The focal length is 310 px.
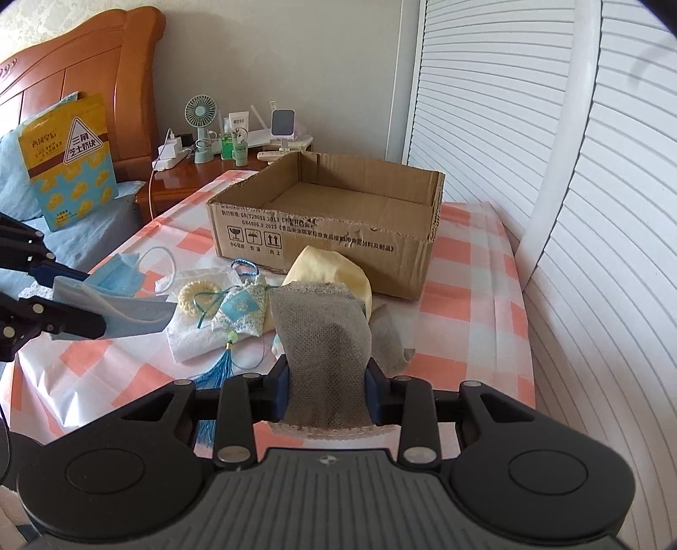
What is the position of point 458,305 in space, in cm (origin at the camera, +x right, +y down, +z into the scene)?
(14.2, 1.6, 32.8)

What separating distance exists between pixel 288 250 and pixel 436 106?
2.385ft

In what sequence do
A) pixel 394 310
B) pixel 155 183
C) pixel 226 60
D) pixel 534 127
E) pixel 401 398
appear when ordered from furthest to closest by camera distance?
pixel 226 60 → pixel 155 183 → pixel 534 127 → pixel 394 310 → pixel 401 398

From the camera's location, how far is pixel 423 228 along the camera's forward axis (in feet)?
1.416

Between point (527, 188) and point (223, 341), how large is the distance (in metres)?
0.509

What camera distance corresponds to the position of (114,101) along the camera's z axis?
0.670 metres

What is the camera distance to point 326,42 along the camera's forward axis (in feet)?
2.636

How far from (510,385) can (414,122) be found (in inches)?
37.49

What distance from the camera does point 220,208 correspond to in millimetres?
331

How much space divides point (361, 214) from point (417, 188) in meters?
0.118

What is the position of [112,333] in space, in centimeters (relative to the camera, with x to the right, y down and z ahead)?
(-13.6, 2.7, 16.4)

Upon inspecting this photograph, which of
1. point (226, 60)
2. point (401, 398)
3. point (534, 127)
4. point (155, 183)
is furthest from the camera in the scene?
point (226, 60)

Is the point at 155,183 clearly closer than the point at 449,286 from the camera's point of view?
No

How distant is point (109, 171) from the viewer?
666 millimetres

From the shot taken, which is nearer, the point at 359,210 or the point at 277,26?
the point at 359,210

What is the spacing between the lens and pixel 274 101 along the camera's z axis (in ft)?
3.050

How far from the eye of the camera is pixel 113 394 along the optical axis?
0.226 meters

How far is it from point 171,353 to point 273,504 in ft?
0.884

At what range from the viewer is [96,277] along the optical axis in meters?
0.162

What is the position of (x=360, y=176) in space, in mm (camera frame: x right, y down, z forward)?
(53, -192, 505)

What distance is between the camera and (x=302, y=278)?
0.280 meters

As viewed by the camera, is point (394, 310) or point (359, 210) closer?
point (394, 310)

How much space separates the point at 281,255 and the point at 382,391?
0.265m
